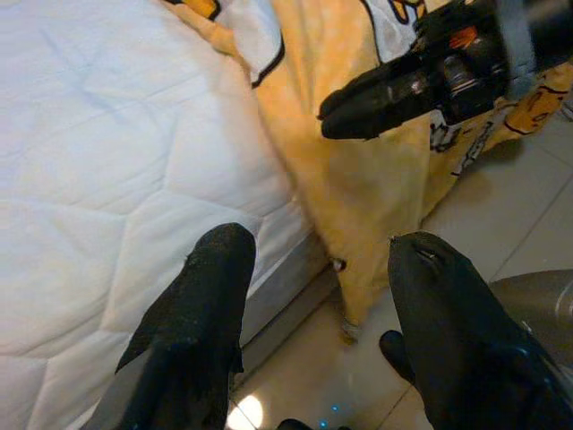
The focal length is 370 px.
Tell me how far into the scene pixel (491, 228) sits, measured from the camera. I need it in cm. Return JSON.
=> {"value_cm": 95.1}
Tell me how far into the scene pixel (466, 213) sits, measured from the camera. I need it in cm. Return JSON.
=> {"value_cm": 96.7}
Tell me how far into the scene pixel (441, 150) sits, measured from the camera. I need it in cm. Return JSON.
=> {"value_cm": 54.0}
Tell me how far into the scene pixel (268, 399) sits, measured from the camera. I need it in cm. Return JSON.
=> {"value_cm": 78.1}
